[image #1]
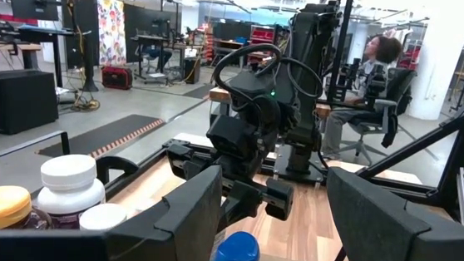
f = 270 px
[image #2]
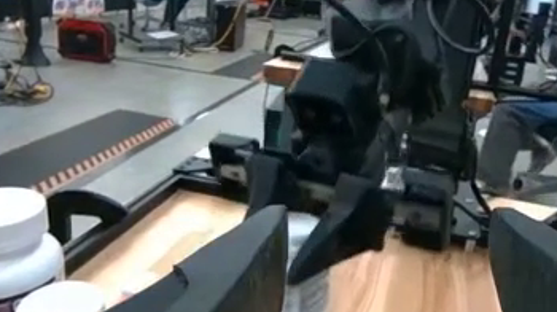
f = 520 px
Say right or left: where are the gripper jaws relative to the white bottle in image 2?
right
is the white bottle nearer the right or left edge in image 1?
left
